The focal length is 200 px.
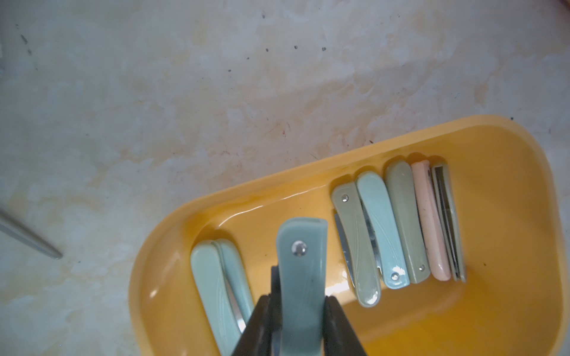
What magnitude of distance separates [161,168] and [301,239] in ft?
0.416

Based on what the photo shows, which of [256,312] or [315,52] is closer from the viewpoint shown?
[256,312]

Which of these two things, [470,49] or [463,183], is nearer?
[463,183]

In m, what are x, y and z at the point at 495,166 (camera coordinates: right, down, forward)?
(0.122, -0.009, 0.117)

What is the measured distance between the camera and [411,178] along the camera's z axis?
0.154 metres

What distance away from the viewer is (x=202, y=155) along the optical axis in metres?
0.151

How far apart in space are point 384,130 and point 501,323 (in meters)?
0.151

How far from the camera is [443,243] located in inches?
6.23

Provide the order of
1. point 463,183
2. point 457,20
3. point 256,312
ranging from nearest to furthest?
1. point 256,312
2. point 463,183
3. point 457,20

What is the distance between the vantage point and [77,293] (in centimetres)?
14.9

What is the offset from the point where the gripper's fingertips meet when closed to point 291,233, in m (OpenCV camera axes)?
(0.001, -0.032, -0.018)

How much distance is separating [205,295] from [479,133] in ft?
0.634

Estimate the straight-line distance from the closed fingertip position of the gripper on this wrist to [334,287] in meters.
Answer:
0.088

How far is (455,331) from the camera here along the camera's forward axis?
0.514 feet

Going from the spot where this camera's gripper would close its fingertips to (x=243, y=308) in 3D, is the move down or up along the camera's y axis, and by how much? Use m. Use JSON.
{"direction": "down", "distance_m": 0.037}

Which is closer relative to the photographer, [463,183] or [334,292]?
[463,183]

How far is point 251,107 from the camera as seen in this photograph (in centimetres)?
15.3

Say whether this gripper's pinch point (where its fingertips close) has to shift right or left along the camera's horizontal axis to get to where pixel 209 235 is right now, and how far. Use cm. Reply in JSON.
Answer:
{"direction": "left", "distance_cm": 6.0}

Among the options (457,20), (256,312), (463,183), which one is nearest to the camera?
(256,312)

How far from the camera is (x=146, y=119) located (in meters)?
0.146

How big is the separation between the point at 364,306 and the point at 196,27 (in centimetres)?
23.9

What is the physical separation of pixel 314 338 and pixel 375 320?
12.3 cm

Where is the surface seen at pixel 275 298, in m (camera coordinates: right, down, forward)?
(-0.005, 0.045, 0.083)

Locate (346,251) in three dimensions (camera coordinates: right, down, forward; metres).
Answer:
(0.047, 0.052, 0.161)

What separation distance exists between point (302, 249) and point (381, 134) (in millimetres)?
129

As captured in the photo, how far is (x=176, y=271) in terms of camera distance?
131mm

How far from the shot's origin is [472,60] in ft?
0.558
